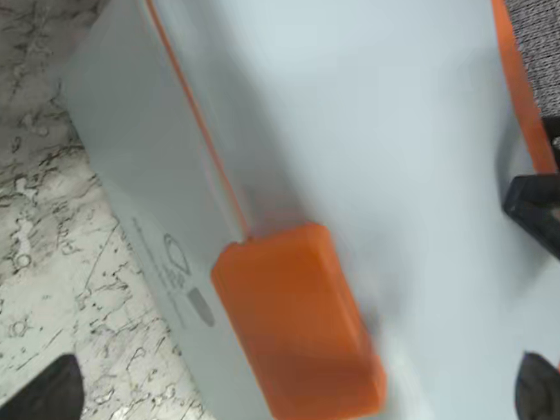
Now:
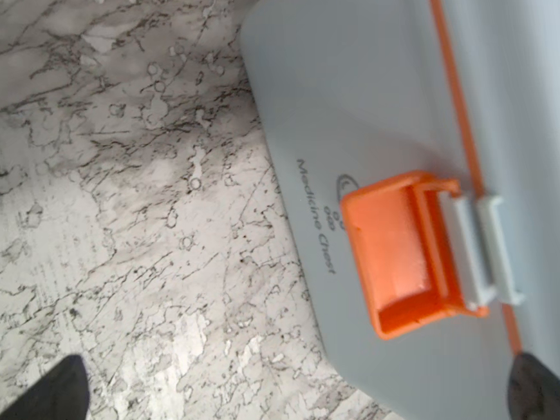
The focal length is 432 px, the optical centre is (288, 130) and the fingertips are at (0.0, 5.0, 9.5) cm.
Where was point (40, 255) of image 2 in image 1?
out of view
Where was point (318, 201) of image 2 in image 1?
[158, 257]
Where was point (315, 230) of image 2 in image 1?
[164, 286]
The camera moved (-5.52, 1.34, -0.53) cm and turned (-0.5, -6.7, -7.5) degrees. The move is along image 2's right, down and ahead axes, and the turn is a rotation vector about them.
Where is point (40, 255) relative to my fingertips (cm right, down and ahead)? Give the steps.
Match in image 1: out of view, so can't triangulate
Estimated depth ≈ 17.1 cm
Right of the camera ≈ -9.9 cm
Down from the camera ≈ 4.6 cm
From the fingertips = (right, down, depth) − fingertips = (-9.9, 4.6, 17.1) − (0.0, 5.0, 9.5) = (-9.9, -0.4, 7.6) cm
Would closing now pinch that exact spot? no
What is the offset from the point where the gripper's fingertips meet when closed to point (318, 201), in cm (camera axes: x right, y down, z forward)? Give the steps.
Match in image 1: (158, 257)
Lens distortion: small
Corrected for the turn = (158, 257) rotated by (0.5, 6.7, 7.5) degrees = (197, 235)
Disparity in x = 197 − 318 = -121 px
Pixels from centre = 197 − 288 = -91 px
Depth = (focal length × move right − pixels from centre × move ahead) / disparity = (432 × (-5.52) − (-91) × (-0.53)) / (-121) = (-2384.64 − 48.23) / (-121) = -2432.87 / (-121) = 20.1 cm
Right of the camera ≈ 1.4 cm
Down from the camera ≈ 3.1 cm
From the fingertips = (right, down, depth) − fingertips = (1.4, 3.1, 20.1) − (0.0, 5.0, 9.5) = (1.4, -1.9, 10.6) cm
Would closing now pinch that exact spot? no
